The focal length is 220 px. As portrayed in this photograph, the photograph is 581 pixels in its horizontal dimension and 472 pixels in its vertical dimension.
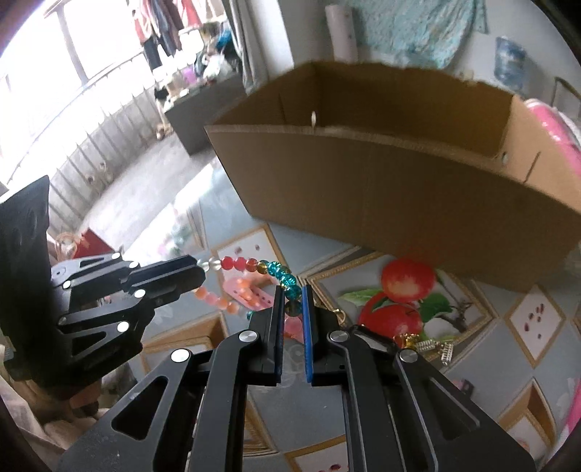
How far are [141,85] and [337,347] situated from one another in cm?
306.0

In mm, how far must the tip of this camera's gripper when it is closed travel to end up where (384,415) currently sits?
93

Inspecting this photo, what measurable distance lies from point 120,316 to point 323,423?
17.1 centimetres

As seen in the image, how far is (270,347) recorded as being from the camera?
73 millimetres

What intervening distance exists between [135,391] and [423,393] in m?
0.081

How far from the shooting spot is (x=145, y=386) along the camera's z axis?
0.043 metres

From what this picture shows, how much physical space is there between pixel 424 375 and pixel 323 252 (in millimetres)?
191

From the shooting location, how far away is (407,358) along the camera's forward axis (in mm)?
58

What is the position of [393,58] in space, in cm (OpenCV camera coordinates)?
(72.9, -135.5, 114.1)

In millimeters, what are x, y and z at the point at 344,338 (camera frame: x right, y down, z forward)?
(17, 35, 73)

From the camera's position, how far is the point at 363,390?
48 millimetres

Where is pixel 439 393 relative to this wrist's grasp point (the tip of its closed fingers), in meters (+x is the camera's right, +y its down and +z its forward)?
(0.041, 0.009, -0.086)

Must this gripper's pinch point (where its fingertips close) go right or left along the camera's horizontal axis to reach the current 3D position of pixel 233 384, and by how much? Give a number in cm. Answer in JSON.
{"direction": "left", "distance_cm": 1.8}

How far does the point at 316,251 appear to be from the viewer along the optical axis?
0.241 m

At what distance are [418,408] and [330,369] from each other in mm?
31

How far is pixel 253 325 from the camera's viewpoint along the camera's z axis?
0.087 metres

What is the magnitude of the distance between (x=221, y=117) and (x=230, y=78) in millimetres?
1703

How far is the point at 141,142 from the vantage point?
2136mm

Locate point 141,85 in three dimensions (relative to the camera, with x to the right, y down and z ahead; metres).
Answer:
(-1.815, -1.814, 1.676)

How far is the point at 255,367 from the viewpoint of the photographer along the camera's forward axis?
64 mm

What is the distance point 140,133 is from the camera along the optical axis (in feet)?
6.778
